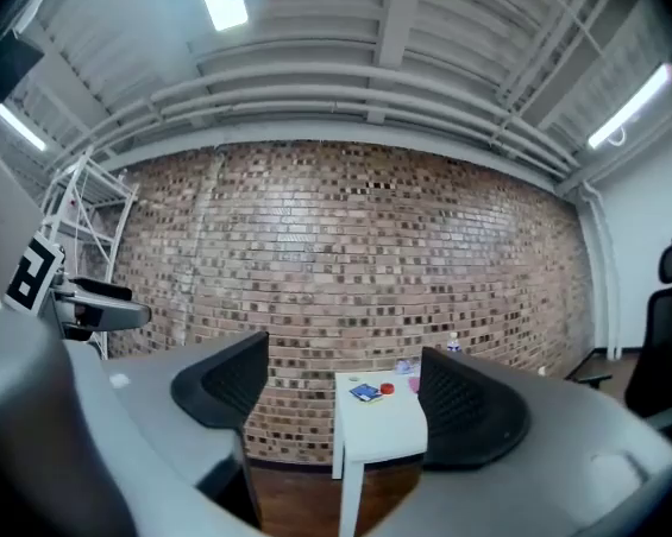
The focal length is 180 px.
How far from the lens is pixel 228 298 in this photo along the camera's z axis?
0.980 m

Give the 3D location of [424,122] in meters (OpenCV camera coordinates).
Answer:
(0.857, -1.387, 1.296)

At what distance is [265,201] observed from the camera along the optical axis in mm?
1098

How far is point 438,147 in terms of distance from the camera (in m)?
1.267

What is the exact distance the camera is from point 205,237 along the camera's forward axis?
103.3cm

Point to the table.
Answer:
(380, 428)

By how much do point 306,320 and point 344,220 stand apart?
64.3 centimetres

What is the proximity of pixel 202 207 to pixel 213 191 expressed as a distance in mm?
138

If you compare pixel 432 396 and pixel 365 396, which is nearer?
pixel 432 396

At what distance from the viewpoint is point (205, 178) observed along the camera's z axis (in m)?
1.106

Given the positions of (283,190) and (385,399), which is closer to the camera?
(385,399)

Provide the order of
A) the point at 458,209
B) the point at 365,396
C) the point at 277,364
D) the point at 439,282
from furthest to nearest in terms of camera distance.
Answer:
the point at 458,209
the point at 439,282
the point at 277,364
the point at 365,396

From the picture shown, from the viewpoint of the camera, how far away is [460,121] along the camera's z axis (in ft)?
3.566

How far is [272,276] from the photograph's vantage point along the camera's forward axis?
1019 millimetres

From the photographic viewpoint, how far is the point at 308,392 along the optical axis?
3.016 ft

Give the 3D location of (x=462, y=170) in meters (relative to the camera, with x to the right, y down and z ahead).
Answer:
(1.127, -0.848, 1.252)

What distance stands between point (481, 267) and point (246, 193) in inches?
69.24

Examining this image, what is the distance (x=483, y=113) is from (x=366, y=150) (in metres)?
1.308
